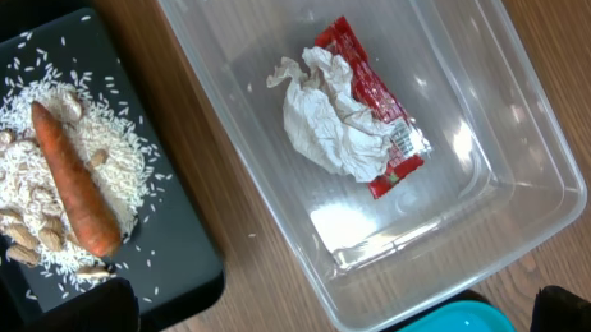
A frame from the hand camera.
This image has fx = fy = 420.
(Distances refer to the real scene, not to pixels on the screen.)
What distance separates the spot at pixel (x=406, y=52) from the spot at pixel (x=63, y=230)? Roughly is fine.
about 318 mm

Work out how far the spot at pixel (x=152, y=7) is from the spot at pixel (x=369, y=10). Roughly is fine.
about 180 mm

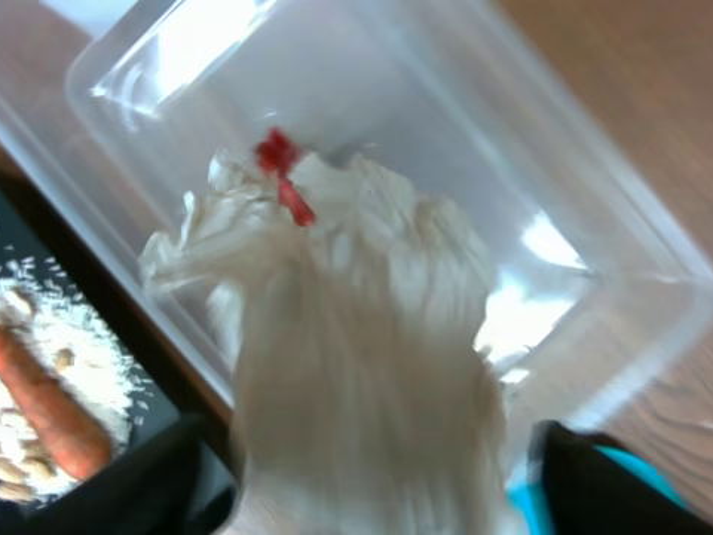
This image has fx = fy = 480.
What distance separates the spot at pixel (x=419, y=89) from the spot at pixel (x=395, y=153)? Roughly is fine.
about 40 mm

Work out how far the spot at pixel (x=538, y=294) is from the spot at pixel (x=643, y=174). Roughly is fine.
about 96 mm

